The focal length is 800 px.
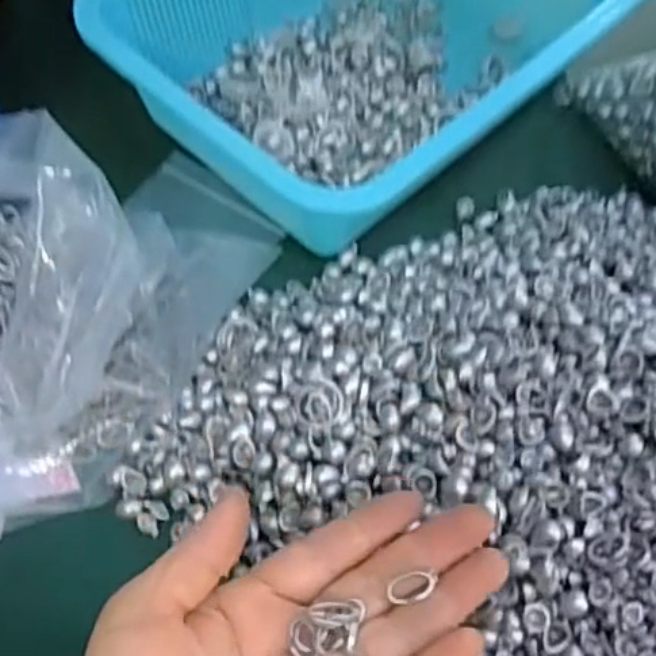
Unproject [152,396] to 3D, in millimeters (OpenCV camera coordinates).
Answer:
(-82, 34, 368)

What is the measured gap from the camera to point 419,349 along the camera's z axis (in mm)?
356

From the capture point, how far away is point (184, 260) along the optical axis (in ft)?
1.33

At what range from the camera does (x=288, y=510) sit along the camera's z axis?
0.33 meters

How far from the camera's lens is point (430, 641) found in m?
0.25

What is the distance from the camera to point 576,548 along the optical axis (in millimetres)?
309

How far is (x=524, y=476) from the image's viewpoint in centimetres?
32.0

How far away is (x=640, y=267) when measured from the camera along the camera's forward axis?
37.4 centimetres

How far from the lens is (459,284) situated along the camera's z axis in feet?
1.25

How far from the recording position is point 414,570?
0.850ft

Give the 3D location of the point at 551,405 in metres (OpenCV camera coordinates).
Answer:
(0.090, 0.034, 0.330)
